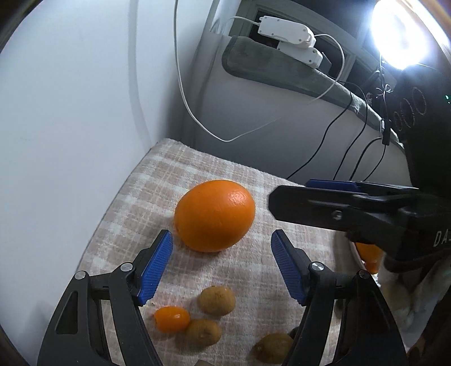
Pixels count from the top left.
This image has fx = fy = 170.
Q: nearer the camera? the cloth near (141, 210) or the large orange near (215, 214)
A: the large orange
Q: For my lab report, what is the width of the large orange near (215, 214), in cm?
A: approximately 7.2 cm
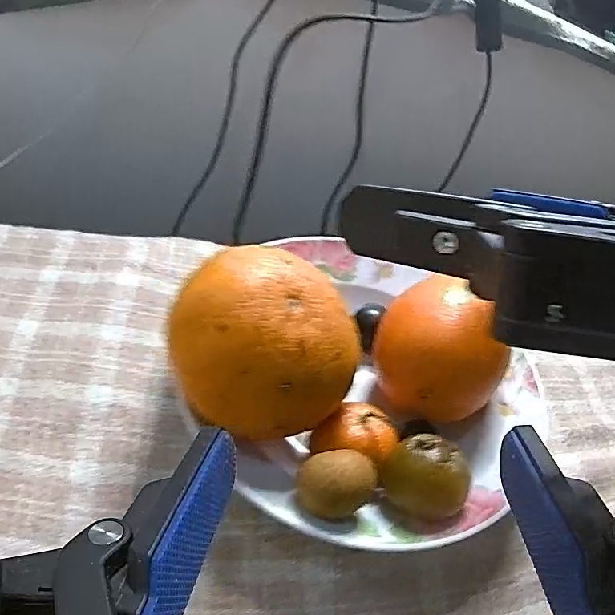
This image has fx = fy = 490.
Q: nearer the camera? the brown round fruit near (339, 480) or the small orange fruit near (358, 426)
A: the brown round fruit
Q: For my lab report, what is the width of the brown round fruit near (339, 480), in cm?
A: approximately 2.8 cm
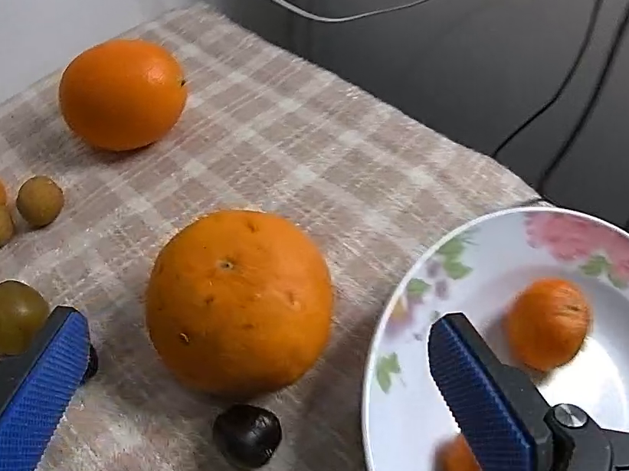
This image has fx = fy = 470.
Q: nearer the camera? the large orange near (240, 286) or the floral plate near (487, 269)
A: the large orange
